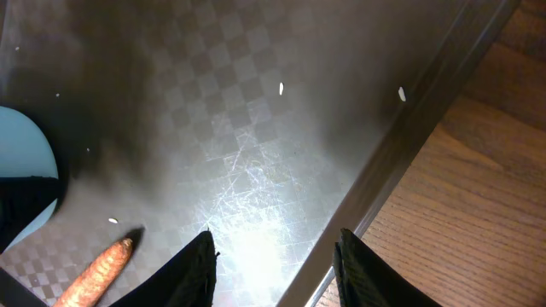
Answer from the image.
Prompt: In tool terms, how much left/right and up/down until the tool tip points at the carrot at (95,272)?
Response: 12.6 centimetres left; 8.9 centimetres down

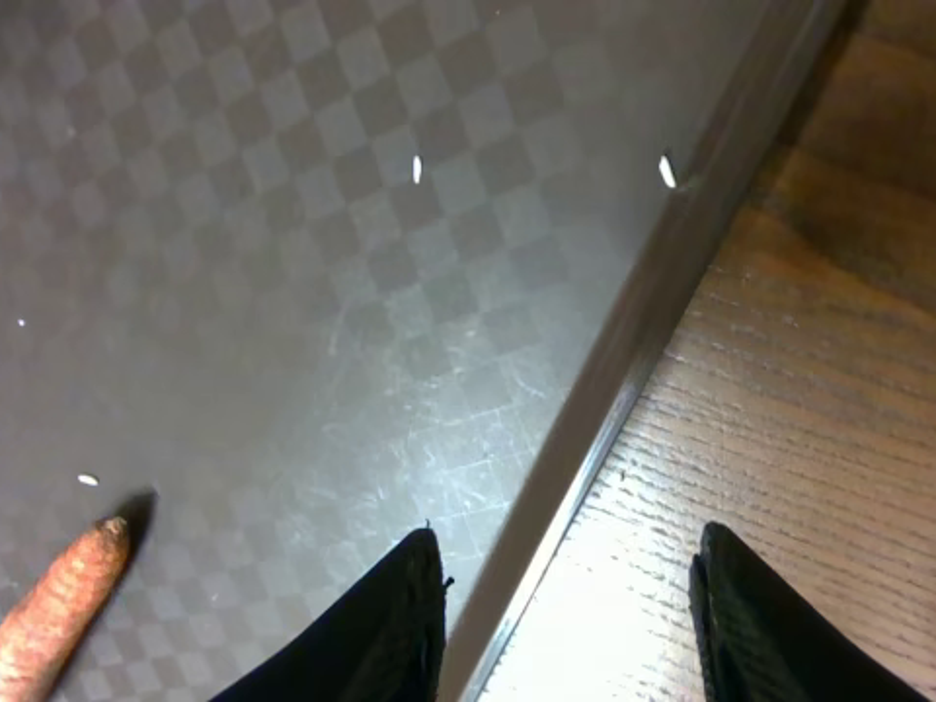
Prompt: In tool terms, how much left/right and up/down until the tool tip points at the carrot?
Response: 17.0 centimetres left; 9.7 centimetres down

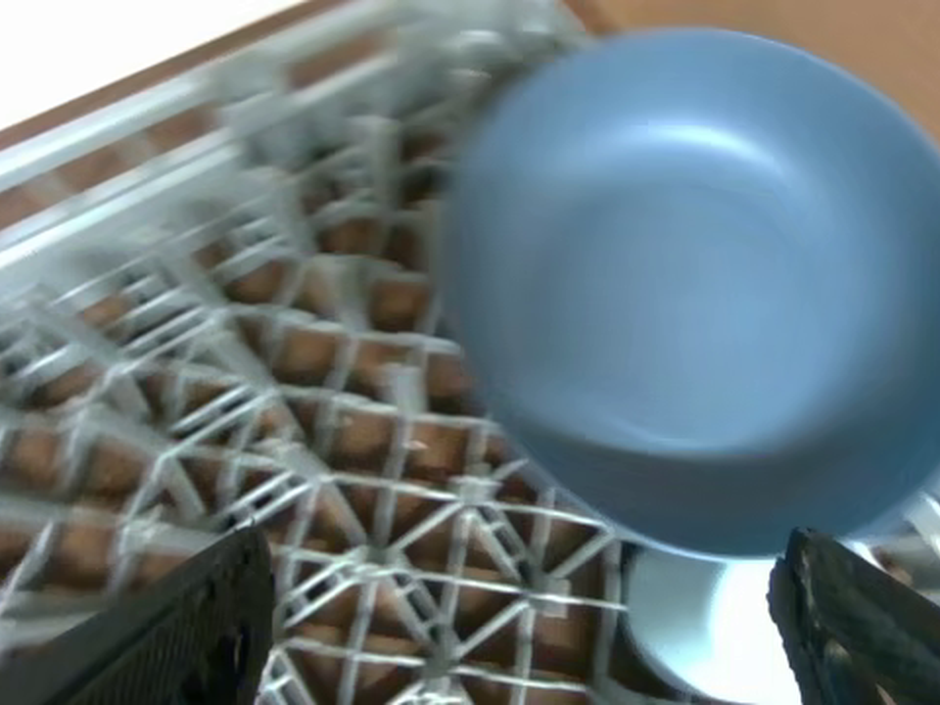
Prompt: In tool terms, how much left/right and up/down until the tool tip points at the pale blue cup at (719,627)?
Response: 8.5 centimetres right; 14.8 centimetres down

